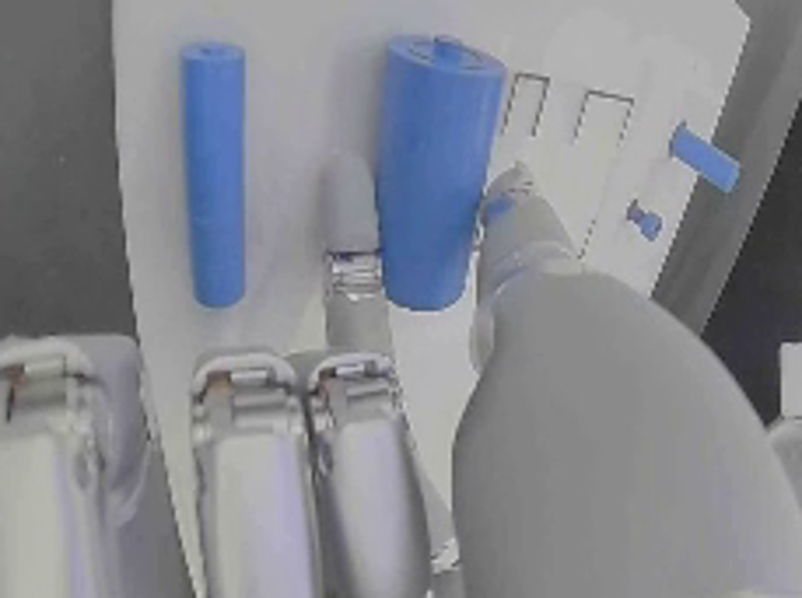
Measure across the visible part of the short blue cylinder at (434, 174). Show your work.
True size: about 2.9 cm
Endpoints: (377, 165), (484, 183)
Size in pixels = sqrt((484 - 377)^2 + (183 - 165)^2) = 109 px
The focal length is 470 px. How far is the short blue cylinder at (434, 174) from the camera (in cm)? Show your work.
Depth = focal length * true size / size in pixels = 470 * 2.9 / 109 = 12.5 cm
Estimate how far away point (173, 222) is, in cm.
10.7
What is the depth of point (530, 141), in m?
0.179
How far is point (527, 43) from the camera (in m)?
0.162
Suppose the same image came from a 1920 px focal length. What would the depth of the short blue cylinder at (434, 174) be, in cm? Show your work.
Depth = focal length * true size / size in pixels = 1920 * 2.9 / 109 = 51.1 cm
